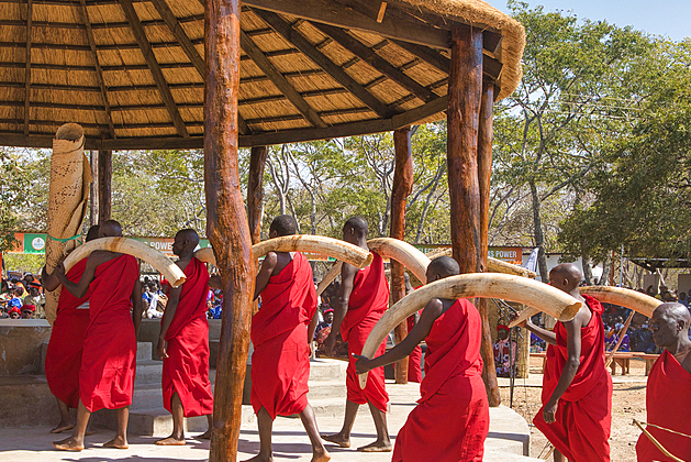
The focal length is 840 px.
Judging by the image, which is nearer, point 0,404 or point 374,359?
point 374,359

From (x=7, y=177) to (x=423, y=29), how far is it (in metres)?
14.2

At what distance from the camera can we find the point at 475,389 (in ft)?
15.8

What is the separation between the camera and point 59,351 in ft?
22.4

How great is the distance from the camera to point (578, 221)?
2324 cm

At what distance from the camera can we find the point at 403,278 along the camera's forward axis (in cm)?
1037

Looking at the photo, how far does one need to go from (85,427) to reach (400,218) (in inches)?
205

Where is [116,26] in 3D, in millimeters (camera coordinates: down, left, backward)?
(-2431, 2736, -10067)

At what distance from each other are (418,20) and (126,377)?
4014 mm

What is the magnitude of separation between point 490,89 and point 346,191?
63.4 ft

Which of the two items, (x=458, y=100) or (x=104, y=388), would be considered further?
(x=458, y=100)

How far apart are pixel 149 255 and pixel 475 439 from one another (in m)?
2.76

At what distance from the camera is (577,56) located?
26.4 meters

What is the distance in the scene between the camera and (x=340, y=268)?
6.73 meters

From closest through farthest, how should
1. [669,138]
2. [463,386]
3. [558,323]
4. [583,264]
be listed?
[463,386]
[558,323]
[669,138]
[583,264]

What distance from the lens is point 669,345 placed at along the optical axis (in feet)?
15.4

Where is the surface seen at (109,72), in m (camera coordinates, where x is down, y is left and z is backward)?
(-2.06, 3.07, -10.89)

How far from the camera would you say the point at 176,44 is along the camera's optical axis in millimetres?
10260

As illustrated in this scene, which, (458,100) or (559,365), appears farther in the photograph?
(458,100)

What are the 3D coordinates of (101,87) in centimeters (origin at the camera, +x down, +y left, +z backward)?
(-190, 323, -1110)

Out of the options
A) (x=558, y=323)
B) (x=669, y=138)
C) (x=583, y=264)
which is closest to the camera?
(x=558, y=323)

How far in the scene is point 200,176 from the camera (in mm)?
28359

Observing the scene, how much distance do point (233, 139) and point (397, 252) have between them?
178 centimetres
